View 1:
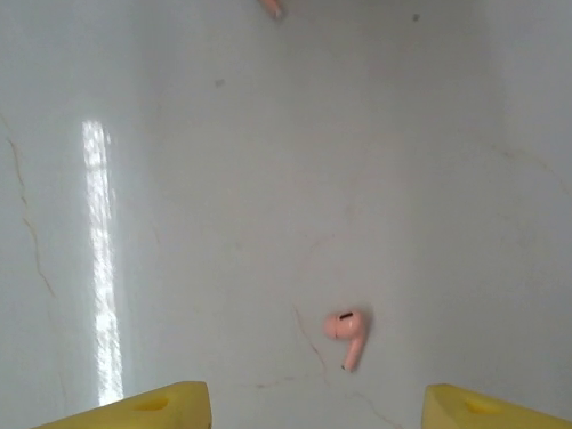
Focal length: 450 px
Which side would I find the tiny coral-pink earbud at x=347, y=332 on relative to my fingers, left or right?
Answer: Right
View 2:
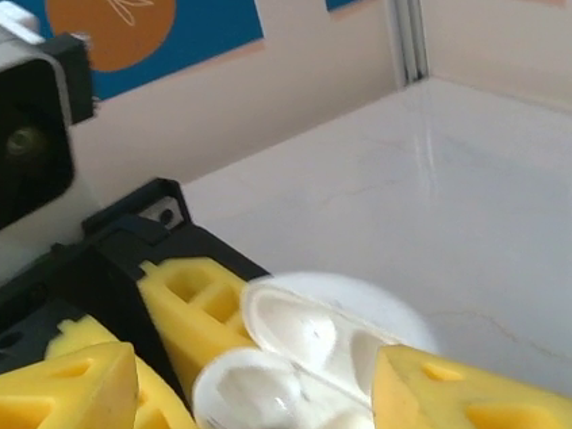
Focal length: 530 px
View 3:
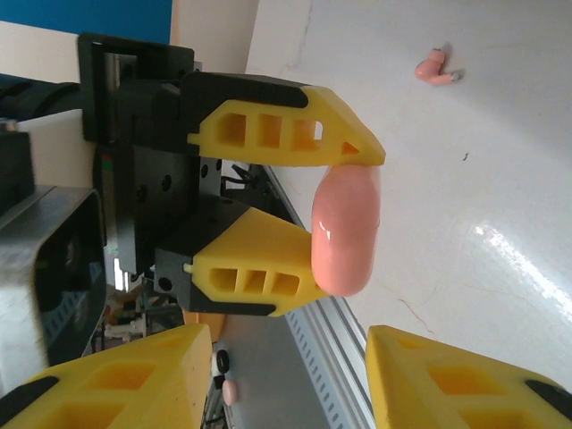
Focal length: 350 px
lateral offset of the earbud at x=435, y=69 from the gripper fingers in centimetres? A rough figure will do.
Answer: 10 centimetres to the right
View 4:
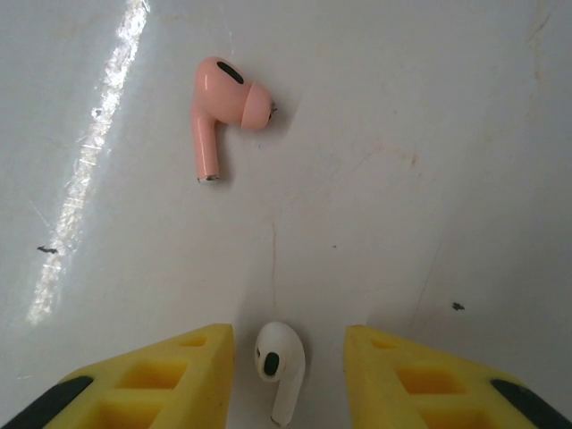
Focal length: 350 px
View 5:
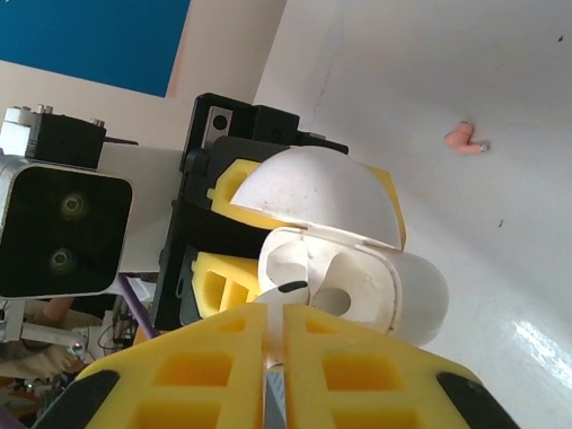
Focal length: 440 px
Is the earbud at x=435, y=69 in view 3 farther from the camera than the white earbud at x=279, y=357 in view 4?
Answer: Yes
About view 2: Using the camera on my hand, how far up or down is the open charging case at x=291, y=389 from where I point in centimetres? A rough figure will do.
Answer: 1 centimetre down
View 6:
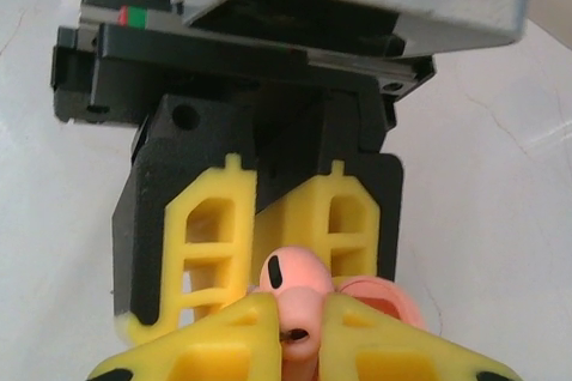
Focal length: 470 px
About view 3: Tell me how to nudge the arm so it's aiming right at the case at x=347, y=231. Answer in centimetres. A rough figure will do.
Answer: 2 centimetres to the right; 2 centimetres up
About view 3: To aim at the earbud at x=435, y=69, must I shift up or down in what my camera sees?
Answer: Up
